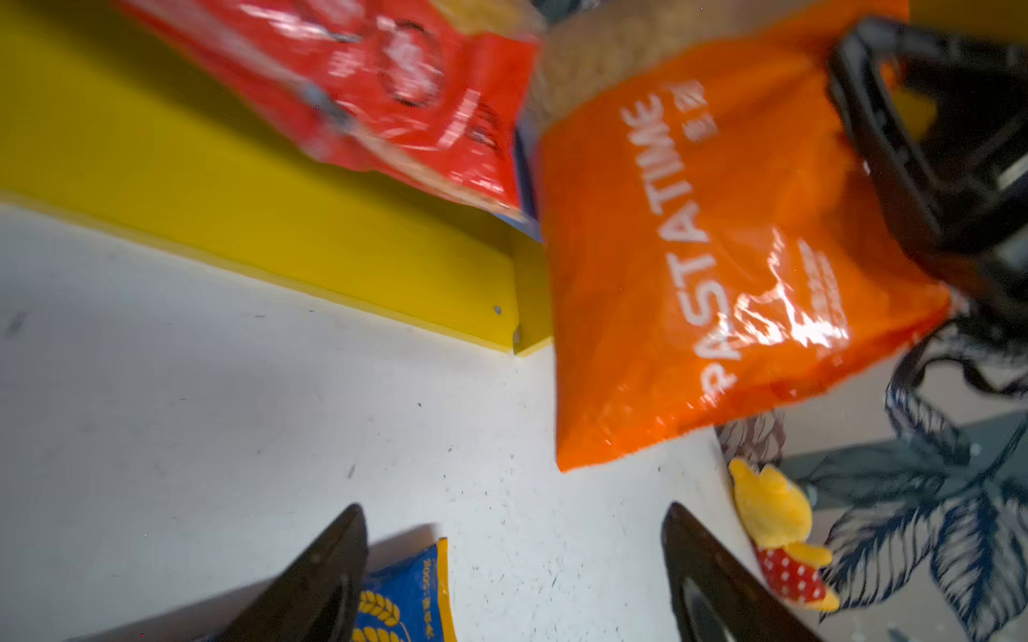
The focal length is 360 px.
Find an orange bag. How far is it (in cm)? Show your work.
Position in the image: (737, 284)
Edges: (675, 58), (785, 403)
Span in the image = sqrt((785 - 675)**2 + (403 - 58)**2) = 362 px
Physical span ~ 14.9 cm
Distance = focal length * physical span / span in the image = 360 * 14.9 / 362 = 14.8 cm
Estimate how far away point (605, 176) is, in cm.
15.8
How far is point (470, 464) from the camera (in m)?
0.280
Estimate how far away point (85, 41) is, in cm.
20.3
